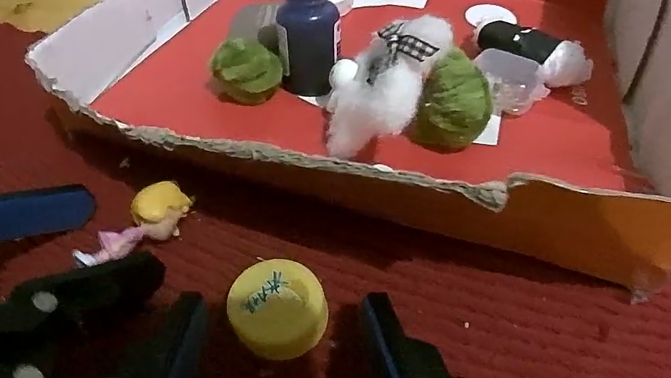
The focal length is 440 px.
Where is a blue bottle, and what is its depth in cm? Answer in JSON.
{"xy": [305, 21], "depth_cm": 17.2}
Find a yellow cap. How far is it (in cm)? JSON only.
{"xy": [277, 305], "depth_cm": 12.5}
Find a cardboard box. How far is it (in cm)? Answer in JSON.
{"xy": [611, 179], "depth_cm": 13.4}
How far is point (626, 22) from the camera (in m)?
0.181
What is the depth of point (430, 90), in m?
0.152
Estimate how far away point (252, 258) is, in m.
0.151
